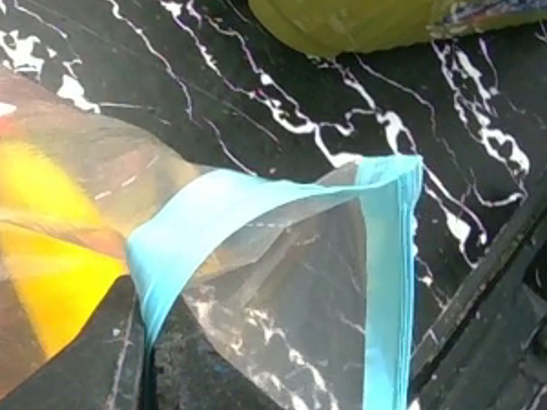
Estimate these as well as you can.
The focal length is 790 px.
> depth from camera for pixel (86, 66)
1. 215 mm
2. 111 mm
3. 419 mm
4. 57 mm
3.
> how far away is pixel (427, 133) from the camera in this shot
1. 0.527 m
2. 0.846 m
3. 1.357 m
1.
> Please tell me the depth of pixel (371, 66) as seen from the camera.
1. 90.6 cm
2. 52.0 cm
2.
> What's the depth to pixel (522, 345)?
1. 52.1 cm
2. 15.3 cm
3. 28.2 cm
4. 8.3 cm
1.
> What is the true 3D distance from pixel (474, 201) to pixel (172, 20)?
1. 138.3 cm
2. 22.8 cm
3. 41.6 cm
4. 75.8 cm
2.
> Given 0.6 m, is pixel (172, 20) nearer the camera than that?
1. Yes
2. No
1.
